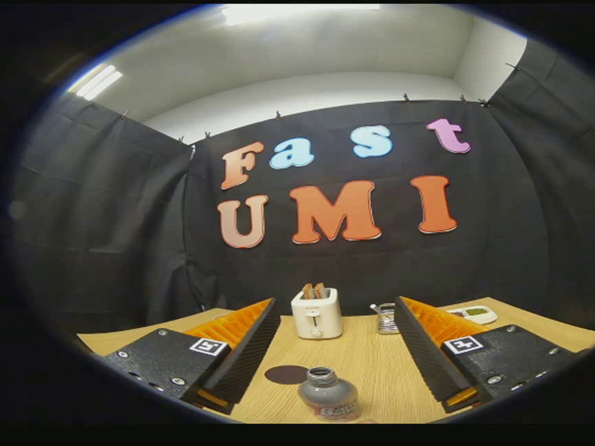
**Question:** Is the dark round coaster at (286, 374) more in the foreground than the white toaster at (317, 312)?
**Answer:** Yep.

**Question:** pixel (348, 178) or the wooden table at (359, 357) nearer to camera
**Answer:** The wooden table at (359, 357), by the look of it.

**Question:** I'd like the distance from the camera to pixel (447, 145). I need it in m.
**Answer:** Maybe 0.760m.

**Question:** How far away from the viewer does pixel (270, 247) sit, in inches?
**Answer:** 37.1in, roughly.

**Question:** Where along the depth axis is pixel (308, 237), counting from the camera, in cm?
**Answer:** About 89.5cm.

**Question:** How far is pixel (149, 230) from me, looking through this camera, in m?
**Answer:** About 0.881m.

